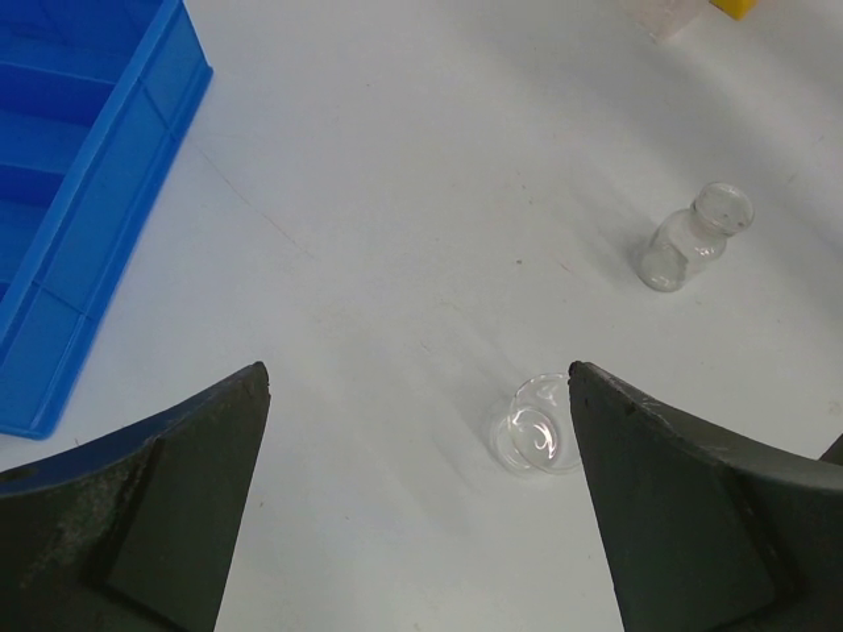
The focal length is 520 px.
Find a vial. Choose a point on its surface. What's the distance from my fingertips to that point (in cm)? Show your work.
Where the fingertips would meet: pixel (419, 381), depth ≈ 14.9 cm
Vial: pixel (692, 236), depth ≈ 34.9 cm
Forward = object depth - fingertip depth = 34.9 - 14.9 = 20.0 cm
Right of the fingertips ≈ 18.4 cm
Down from the fingertips ≈ -7.5 cm
Distance = √(forward² + right² + down²) = √(20.0² + 18.4² + (-7.5)²) = 28.2 cm
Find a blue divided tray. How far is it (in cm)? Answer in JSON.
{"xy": [71, 200], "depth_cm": 31.1}
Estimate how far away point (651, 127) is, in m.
0.465
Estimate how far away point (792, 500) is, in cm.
6.0
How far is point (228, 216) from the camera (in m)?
0.409
